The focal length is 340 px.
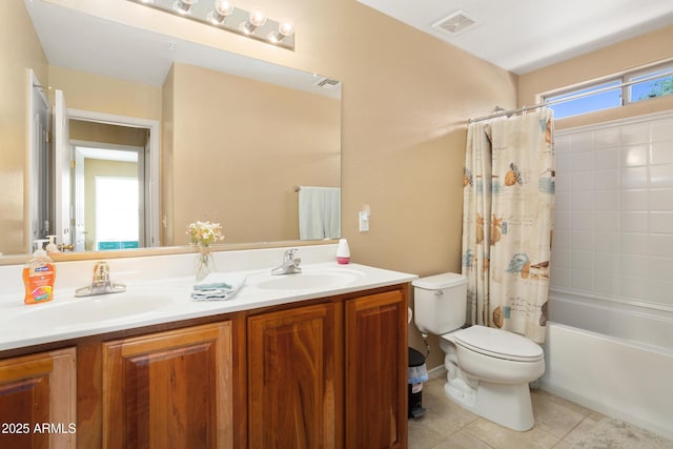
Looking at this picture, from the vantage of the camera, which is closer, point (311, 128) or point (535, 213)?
point (311, 128)

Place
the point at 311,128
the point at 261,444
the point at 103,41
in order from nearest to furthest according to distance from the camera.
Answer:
the point at 261,444, the point at 103,41, the point at 311,128

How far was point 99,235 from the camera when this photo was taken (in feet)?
4.50

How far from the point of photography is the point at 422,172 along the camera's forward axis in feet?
7.87

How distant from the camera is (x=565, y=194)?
112 inches

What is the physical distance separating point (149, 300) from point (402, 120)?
182cm

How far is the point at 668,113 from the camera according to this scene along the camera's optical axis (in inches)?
91.2

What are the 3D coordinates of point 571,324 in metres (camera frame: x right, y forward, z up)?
(1.90, 2.73, -0.81)

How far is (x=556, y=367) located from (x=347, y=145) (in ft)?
6.55

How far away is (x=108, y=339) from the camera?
0.91 metres

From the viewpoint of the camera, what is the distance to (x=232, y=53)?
5.39 ft

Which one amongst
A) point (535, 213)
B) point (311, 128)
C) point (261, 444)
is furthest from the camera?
point (535, 213)

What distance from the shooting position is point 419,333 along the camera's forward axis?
2379 millimetres

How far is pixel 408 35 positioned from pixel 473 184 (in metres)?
1.16

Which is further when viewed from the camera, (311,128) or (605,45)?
(605,45)

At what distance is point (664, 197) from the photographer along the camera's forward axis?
2.33m

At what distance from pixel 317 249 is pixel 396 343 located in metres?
0.66

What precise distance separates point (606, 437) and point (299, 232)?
1.98 metres

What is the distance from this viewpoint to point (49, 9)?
129 cm

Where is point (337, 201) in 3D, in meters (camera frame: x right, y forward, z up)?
(0.00, 1.97, 0.13)

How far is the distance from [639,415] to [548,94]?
8.19 feet

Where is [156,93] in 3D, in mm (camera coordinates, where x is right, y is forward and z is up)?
(-790, 1479, 576)
